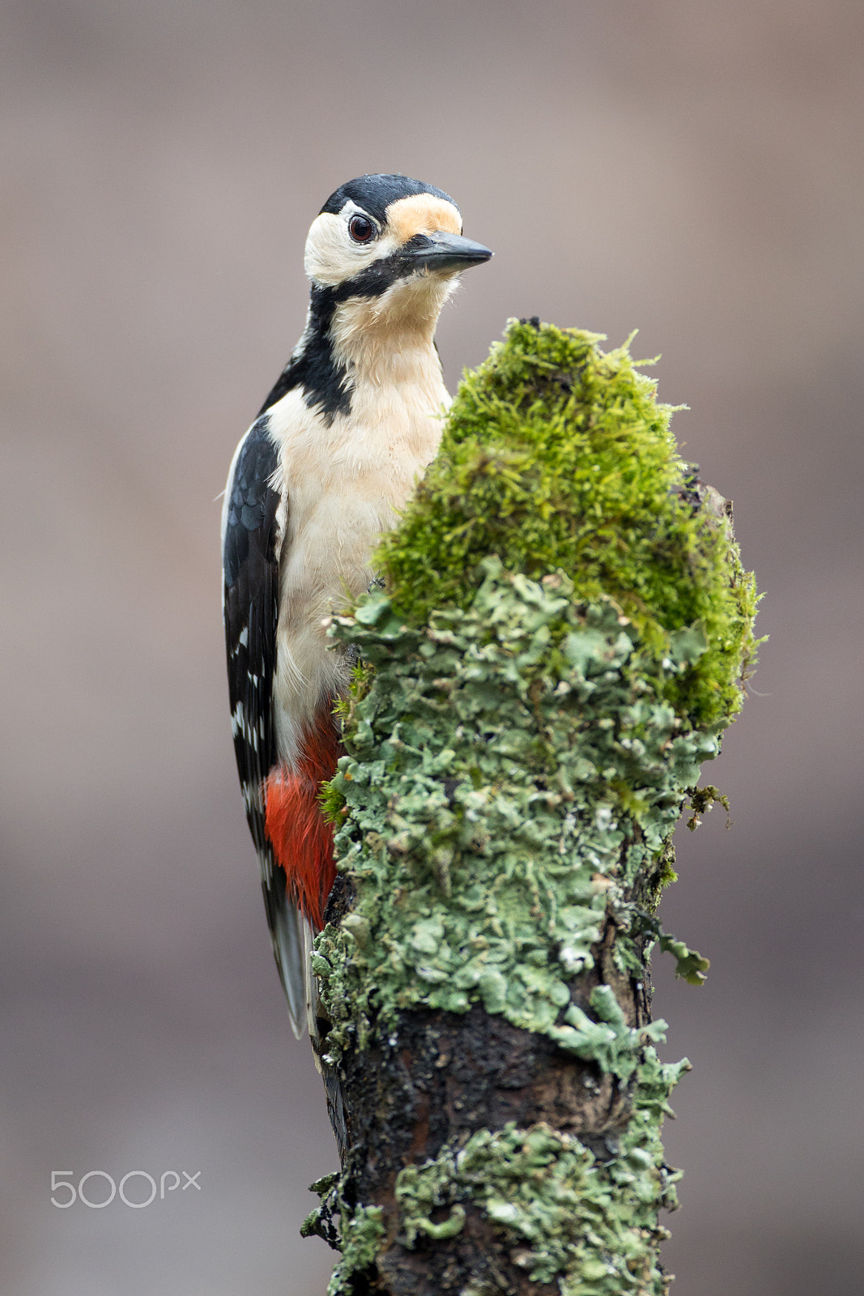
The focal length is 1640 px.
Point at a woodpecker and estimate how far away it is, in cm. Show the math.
Position in the image: (325, 518)
Edge pixels: (293, 1024), (390, 175)
Size in the image = sqrt((390 - 293)^2 + (1024 - 175)^2) = 855 px
Real size: about 17.5 cm
Depth = focal length * real size / size in the image = 1640 * 17.5 / 855 = 33.6 cm
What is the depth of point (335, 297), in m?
0.34
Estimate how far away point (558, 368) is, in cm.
24.6
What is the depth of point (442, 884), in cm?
23.4
